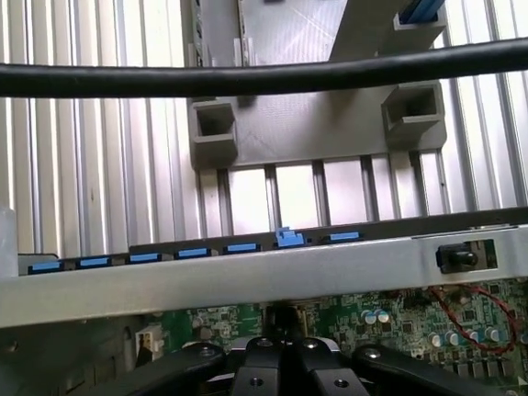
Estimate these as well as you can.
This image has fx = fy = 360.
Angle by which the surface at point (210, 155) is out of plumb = 9 deg
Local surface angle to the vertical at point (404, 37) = 4 deg
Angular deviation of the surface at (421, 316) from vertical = 89 deg
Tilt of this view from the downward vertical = 9 deg
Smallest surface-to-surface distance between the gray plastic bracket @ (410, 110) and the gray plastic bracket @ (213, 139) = 5 in
